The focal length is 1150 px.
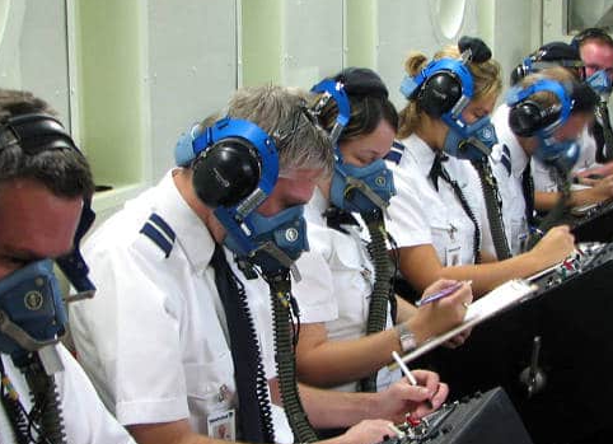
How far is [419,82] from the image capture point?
3.89 m

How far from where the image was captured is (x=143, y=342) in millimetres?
2234

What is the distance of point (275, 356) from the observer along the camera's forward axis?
8.43ft

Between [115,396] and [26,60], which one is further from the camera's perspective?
[26,60]

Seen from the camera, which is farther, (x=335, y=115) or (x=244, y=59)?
(x=244, y=59)

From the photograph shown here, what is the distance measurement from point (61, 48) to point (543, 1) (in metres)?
5.07

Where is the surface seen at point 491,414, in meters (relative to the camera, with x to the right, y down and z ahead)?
(0.34, 0.35, 2.10)

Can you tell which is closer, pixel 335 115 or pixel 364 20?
pixel 335 115

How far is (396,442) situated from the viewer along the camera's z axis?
212 cm

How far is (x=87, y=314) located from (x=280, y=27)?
2215 mm

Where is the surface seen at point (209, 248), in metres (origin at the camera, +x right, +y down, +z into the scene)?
(-0.20, 0.06, 2.41)

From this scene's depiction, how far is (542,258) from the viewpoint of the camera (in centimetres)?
373

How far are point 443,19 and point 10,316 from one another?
5.00 metres

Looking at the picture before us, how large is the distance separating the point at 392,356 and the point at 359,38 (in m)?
2.43

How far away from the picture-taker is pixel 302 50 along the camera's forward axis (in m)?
4.45

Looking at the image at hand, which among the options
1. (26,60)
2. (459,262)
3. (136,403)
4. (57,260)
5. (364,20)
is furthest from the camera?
(364,20)

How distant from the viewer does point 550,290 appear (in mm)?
3035

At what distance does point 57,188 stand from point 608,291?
1.82 m

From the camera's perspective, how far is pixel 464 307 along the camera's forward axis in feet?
9.95

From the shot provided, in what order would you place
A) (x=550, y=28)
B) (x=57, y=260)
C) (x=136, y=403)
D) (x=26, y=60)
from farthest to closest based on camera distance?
1. (x=550, y=28)
2. (x=26, y=60)
3. (x=136, y=403)
4. (x=57, y=260)

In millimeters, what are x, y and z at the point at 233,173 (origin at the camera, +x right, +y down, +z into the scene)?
(-142, -94, 2222)

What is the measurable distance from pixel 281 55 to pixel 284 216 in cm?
199

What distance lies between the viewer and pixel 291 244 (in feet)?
7.85
